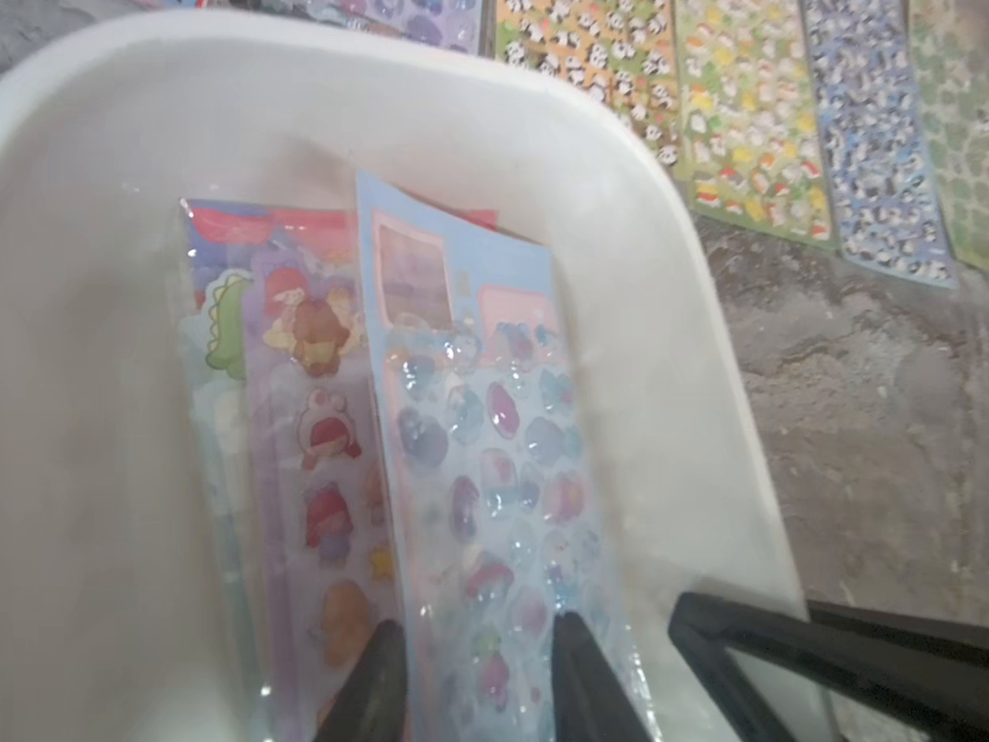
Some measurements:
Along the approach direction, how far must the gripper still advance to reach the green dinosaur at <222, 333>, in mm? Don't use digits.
Fifty-six millimetres
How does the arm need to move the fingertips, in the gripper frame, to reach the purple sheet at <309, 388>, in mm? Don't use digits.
Forty-four millimetres to the left, then fifteen millimetres up, then fifty-five millimetres forward
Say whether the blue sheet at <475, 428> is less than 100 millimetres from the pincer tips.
Yes
